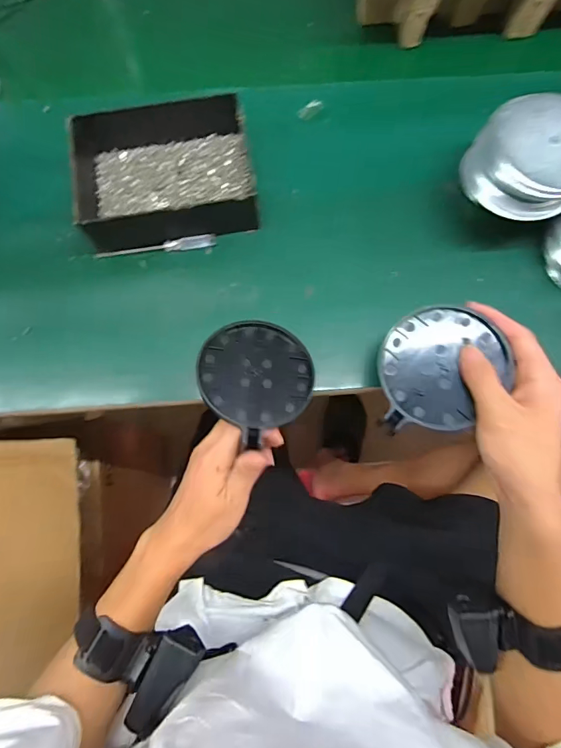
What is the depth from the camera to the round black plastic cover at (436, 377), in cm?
34.1
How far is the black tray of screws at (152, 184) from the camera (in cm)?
41.4
